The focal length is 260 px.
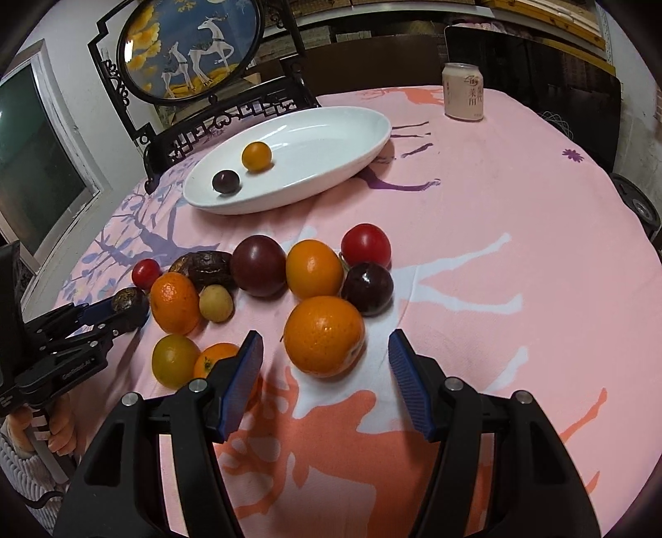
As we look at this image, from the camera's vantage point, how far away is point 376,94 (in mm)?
444

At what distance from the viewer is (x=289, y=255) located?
0.507 feet

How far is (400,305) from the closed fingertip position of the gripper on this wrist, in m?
0.047

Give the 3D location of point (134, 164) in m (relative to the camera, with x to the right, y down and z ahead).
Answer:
(-1.084, -0.591, 1.030)

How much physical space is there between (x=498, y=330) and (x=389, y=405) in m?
0.073

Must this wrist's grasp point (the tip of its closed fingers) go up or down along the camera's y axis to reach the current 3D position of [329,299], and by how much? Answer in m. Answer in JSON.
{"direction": "up", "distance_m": 0.023}

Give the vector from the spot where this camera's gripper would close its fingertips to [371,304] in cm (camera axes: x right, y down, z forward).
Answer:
(2.2, -1.8, 0.4)

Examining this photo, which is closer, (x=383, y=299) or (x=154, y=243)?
(x=383, y=299)

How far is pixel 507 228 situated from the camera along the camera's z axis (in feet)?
0.509

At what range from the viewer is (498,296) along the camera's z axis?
0.128 meters

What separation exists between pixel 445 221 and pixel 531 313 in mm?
94

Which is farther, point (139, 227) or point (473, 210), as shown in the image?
point (139, 227)

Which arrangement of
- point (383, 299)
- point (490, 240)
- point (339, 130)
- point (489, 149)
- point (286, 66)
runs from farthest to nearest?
point (286, 66) → point (339, 130) → point (489, 149) → point (490, 240) → point (383, 299)

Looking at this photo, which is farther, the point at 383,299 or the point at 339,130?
the point at 339,130

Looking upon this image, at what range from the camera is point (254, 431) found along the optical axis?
114 millimetres

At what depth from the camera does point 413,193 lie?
20.5cm

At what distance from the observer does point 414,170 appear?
0.227 metres

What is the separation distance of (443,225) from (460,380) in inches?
5.11

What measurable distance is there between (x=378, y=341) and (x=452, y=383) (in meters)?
0.062

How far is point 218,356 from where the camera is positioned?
118 mm

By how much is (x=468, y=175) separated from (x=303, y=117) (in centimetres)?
26.9

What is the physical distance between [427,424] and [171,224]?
1.084ft

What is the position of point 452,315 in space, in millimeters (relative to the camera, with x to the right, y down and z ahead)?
(71, 26, 130)

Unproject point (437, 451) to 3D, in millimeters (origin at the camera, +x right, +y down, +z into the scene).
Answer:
(51, 84, 88)

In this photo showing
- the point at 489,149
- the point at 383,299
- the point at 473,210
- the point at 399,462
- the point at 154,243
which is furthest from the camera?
the point at 154,243

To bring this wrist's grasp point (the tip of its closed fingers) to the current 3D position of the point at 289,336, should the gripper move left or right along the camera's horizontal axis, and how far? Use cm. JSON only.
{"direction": "left", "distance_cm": 1.9}

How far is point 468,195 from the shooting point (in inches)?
7.39
